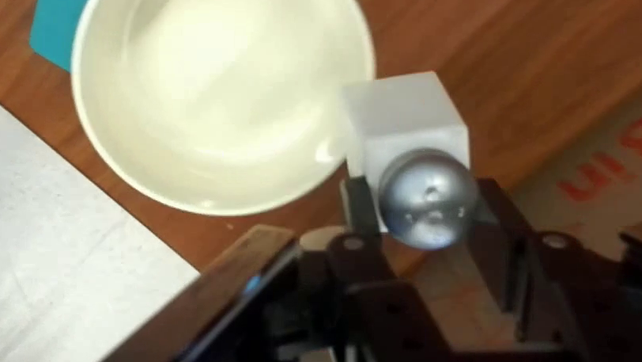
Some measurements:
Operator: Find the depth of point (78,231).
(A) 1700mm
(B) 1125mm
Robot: B
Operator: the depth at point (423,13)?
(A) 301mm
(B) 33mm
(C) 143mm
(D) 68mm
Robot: A
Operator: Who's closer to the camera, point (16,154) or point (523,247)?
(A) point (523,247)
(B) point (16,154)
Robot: A
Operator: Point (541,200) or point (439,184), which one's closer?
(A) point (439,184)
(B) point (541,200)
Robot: A
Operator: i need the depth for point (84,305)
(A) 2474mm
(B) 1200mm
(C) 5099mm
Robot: B
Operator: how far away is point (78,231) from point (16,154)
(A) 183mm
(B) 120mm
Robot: A
